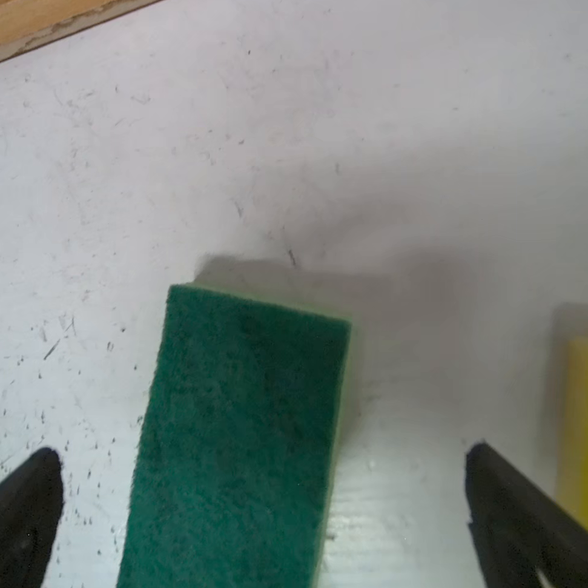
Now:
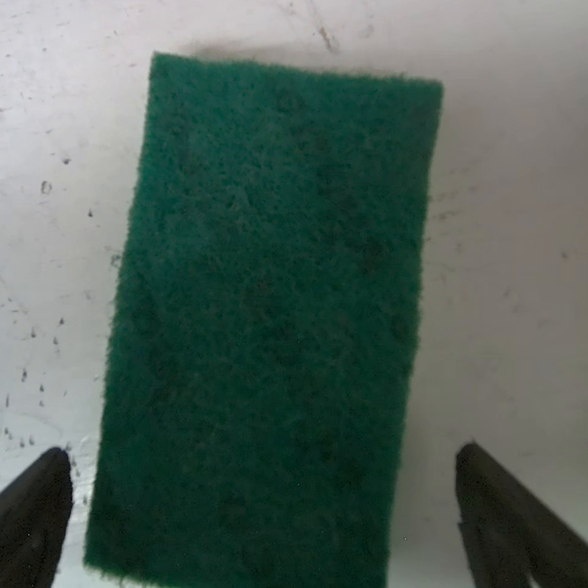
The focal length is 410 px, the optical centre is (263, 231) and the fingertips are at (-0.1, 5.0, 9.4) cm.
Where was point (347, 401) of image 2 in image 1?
[275, 540]
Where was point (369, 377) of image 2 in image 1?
[290, 526]
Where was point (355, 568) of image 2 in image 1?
out of view
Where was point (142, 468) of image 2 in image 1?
[148, 562]
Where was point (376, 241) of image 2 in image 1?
[299, 430]
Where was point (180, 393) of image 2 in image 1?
[173, 515]
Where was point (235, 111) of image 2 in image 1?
[216, 327]
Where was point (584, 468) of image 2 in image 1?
out of view
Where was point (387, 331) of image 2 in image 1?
[303, 495]
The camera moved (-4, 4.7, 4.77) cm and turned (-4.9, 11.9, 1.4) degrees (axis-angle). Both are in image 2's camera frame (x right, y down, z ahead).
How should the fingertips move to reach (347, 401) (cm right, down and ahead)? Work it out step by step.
In image 1: (275, 540)
Lens distortion: small
Corrected for the turn = (275, 540) rotated by (4.9, -11.9, -1.4) degrees = (198, 492)
Disparity in x = 198 - 347 = -149 px
Pixels from centre = 198 - 263 = -65 px
Depth = (focal length * move right - pixels from centre * move ahead) / disparity = (410 * (-4) - (-65) * 4.77) / (-149) = (-1640 - (-310.05)) / (-149) = -1329.95 / (-149) = 8.9 cm
Right of the camera ≈ 1.8 cm
Down from the camera ≈ 3.5 cm
Offset = (right, down, depth) - fingertips = (1.8, 3.5, 8.9) - (-0.1, 5.0, 9.4) = (1.9, -1.5, -0.5) cm
If I closed now, would that point be between the fingertips? maybe
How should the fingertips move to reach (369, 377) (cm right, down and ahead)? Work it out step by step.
In image 1: (290, 526)
Lens distortion: small
Corrected for the turn = (290, 526) rotated by (4.9, -11.9, -1.4) degrees = (212, 478)
Disparity in x = 212 - 369 = -157 px
Pixels from centre = 212 - 263 = -51 px
Depth = (focal length * move right - pixels from centre * move ahead) / disparity = (410 * (-4) - (-51) * 4.77) / (-157) = (-1640 - (-243.27)) / (-157) = -1396.73 / (-157) = 8.9 cm
Right of the camera ≈ 2.3 cm
Down from the camera ≈ 3.0 cm
Offset = (right, down, depth) - fingertips = (2.3, 3.0, 8.9) - (-0.1, 5.0, 9.4) = (2.4, -2.0, -0.5) cm
If I closed now, would that point be between the fingertips? no
